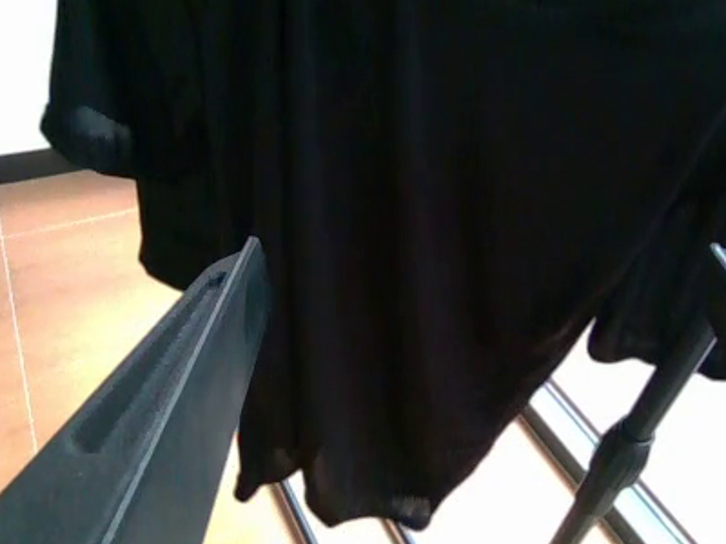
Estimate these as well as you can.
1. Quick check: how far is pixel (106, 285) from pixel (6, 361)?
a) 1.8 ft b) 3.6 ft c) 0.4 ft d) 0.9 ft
d
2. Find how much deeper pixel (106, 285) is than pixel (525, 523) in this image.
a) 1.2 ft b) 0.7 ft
a
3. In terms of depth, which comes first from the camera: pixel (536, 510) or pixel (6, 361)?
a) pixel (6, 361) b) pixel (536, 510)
b
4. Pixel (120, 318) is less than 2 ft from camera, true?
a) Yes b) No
b
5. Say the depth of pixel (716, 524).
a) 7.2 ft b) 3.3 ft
b
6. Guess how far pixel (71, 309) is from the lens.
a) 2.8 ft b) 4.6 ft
b
